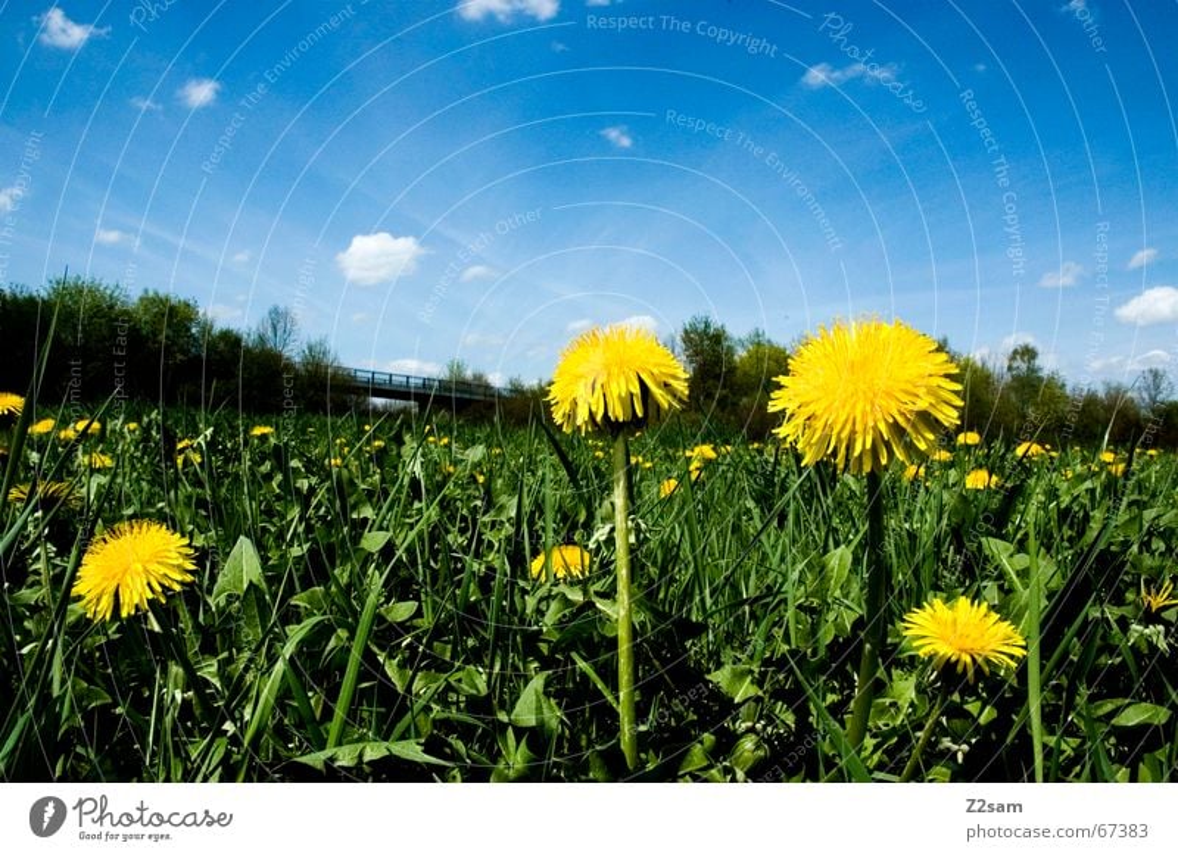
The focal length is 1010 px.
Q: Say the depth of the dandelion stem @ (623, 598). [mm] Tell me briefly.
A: Maybe 258 mm.
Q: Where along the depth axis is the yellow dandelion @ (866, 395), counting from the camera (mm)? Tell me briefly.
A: The camera is 252 mm from the yellow dandelion @ (866, 395).
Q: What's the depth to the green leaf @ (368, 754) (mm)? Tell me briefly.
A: 258 mm.
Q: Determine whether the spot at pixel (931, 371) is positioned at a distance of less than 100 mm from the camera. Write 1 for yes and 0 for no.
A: 0
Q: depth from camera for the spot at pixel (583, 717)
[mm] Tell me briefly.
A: Maybe 296 mm.
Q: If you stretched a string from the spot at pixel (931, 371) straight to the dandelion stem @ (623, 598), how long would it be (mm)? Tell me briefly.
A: They're about 96 mm apart.
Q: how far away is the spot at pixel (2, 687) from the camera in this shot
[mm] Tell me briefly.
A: Depth: 283 mm.
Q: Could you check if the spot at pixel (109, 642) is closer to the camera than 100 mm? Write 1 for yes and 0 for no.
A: 0
